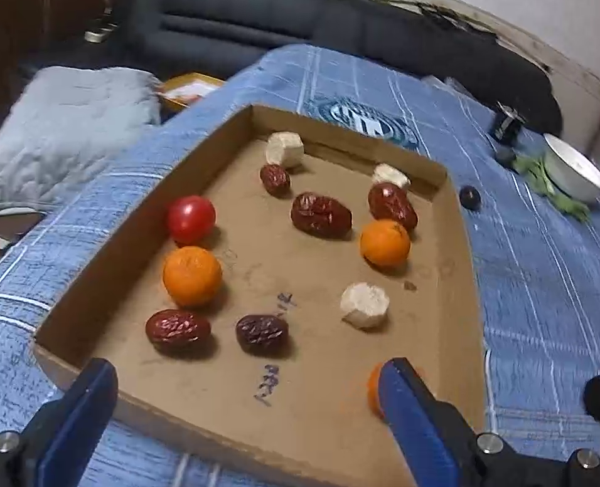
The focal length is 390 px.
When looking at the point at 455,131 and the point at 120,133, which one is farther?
the point at 120,133

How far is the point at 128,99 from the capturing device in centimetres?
77.5

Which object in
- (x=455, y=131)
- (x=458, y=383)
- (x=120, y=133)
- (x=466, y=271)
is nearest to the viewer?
(x=458, y=383)

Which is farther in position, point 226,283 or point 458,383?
point 226,283

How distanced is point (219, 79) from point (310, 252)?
4.157ft

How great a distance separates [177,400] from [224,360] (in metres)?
0.03

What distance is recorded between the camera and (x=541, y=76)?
1215 mm

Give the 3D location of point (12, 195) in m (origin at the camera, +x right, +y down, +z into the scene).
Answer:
(-0.502, -0.092, 0.542)

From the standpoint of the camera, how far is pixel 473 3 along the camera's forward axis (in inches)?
49.53

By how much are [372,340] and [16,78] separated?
1066 mm

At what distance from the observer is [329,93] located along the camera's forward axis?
0.53 m

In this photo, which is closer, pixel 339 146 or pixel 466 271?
pixel 466 271

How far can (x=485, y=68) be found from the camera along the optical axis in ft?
4.05

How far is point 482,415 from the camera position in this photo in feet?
0.52

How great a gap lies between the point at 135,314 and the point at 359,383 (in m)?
0.13

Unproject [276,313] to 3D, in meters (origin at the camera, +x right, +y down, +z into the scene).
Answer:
(-0.013, 0.039, 0.216)

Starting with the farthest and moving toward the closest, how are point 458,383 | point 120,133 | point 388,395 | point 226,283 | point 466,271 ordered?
1. point 120,133
2. point 466,271
3. point 226,283
4. point 458,383
5. point 388,395

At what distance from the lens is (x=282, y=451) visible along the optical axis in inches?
6.21

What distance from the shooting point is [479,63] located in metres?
1.23

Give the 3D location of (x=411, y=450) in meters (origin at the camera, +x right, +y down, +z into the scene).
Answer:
(0.031, 0.053, 0.087)

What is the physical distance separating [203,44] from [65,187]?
0.96 metres

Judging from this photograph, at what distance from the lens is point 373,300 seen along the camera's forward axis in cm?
21.9

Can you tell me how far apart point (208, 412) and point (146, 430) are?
0.104ft
